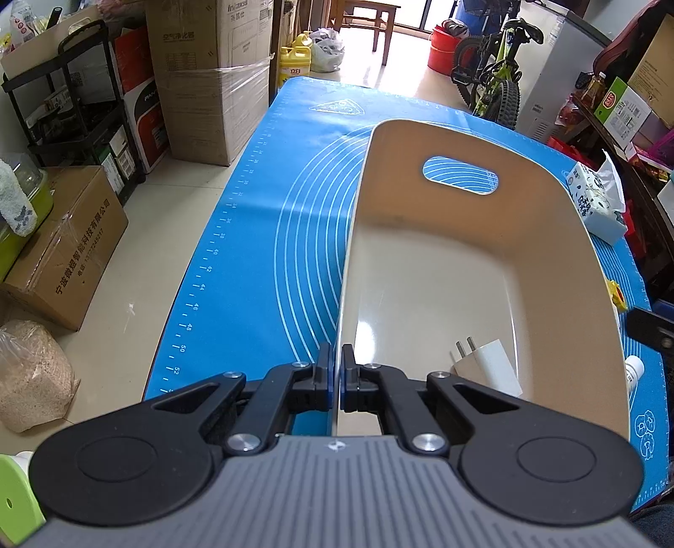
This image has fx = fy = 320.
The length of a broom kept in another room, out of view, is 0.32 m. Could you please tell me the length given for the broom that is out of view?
The broom's given length is 0.32 m.
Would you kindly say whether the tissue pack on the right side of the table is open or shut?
Open, with a tissue sticking out
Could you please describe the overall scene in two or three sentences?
A dark gripper is positioned over a table covered with a blue mat with white markings, where a beige bin holds a white plug adapter. Cardboard boxes, a black rack and bags sit on the tiled floor to the left. A bicycle, a red bucket and a wooden stool or chair can be seen in the background.
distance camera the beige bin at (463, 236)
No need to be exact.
about 13 inches
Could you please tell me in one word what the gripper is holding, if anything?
Nothing
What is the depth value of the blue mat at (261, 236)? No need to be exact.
about 12 inches
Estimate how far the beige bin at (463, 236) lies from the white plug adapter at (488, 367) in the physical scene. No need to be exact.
about 6 inches
